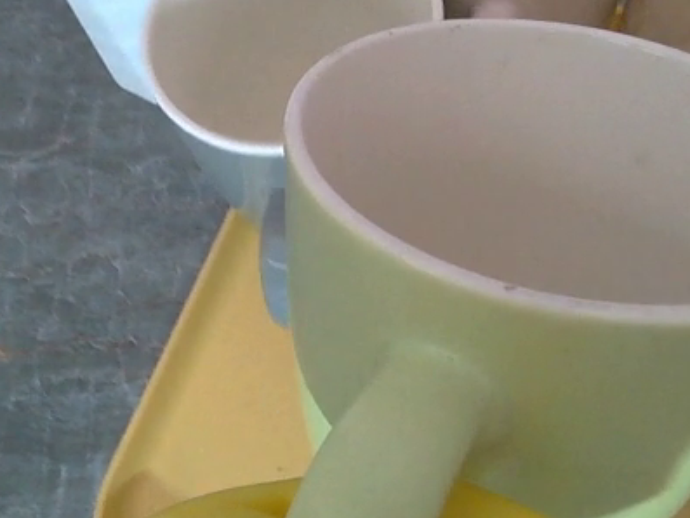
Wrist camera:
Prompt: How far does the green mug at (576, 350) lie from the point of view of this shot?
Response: 7.1 cm

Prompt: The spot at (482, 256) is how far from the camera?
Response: 14.2 cm

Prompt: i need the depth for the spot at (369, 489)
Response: 6.5 cm

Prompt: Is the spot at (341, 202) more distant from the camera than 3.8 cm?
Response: yes

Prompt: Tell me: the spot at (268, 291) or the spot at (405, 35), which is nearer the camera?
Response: the spot at (405, 35)

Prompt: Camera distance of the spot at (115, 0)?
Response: 24.6 cm

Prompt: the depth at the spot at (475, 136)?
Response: 13.3 cm

